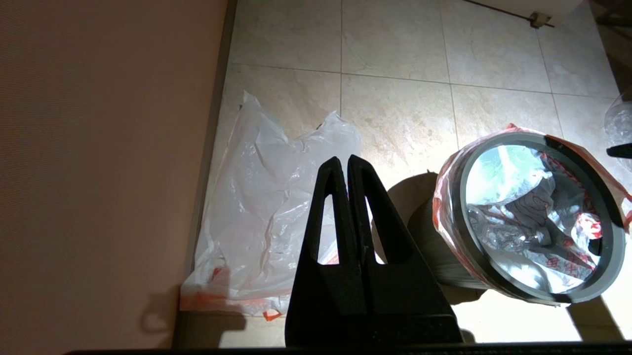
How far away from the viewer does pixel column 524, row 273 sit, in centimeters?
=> The distance between the lens and pixel column 524, row 273 is 43.5 centimeters.
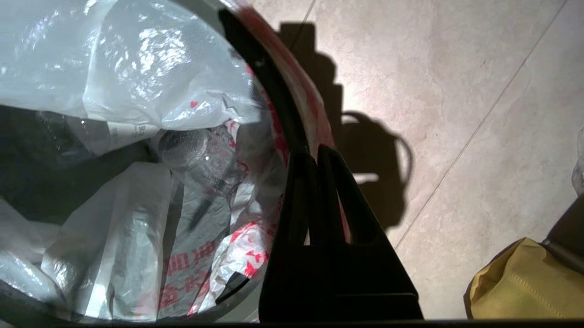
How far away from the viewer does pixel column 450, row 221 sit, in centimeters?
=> The distance between the lens and pixel column 450, row 221 is 48.1 centimeters.
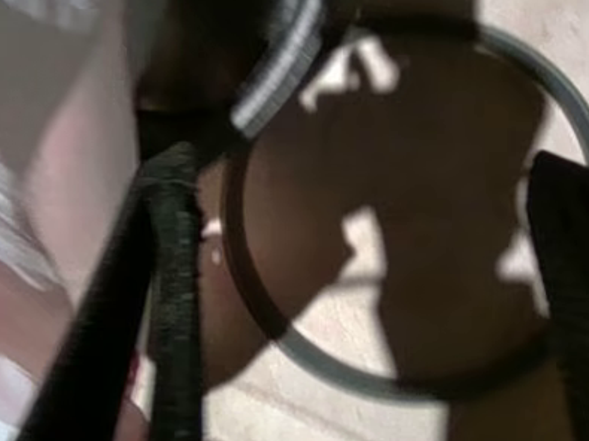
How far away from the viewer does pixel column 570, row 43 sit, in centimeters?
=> The distance between the lens and pixel column 570, row 43 is 60.7 centimeters.
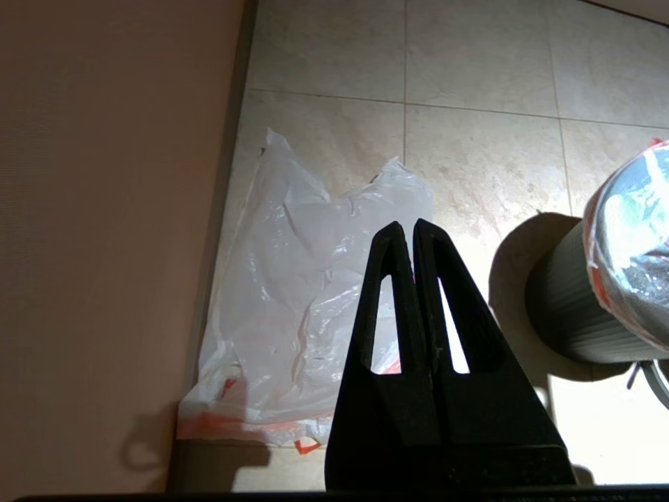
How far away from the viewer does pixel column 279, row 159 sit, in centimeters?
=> The distance between the lens and pixel column 279, row 159 is 63.2 centimeters.
